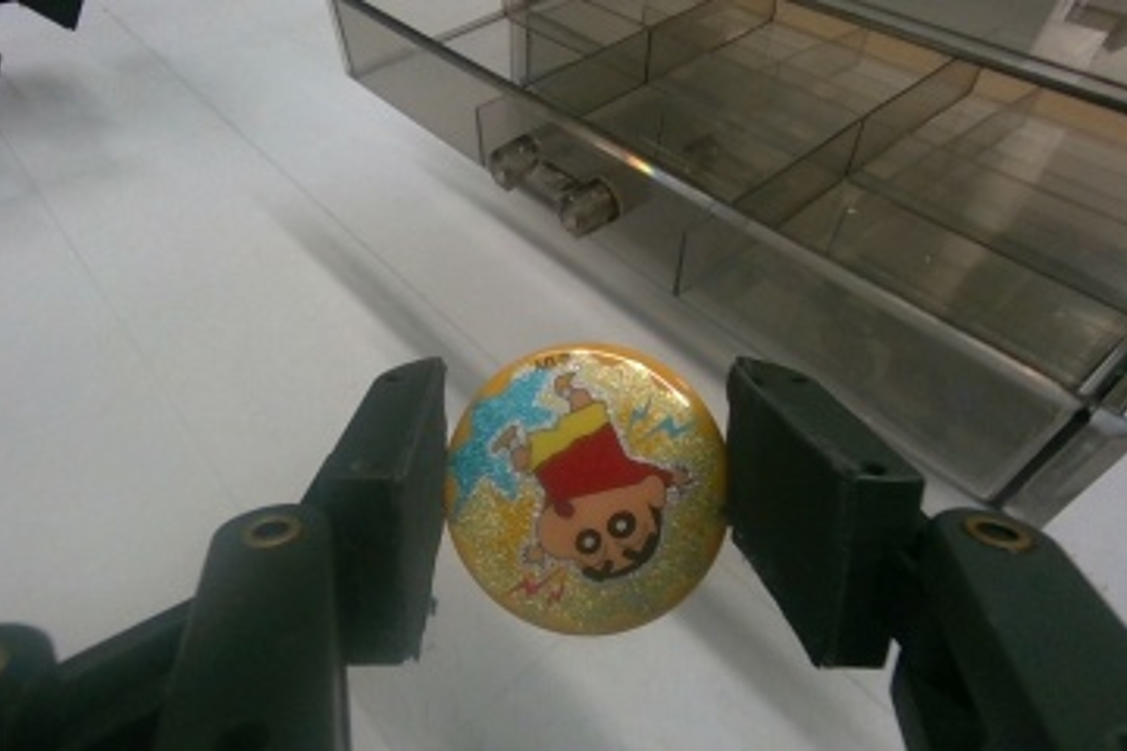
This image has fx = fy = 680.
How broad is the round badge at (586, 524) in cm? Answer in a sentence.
A grasp on the round badge at (586, 524) requires a jaw opening of about 3.6 cm.
